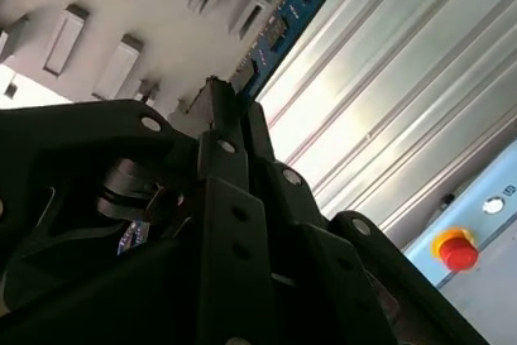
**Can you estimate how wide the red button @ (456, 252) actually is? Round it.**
Maybe 3 centimeters.

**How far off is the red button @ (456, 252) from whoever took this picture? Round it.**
Looks like 42 centimeters.

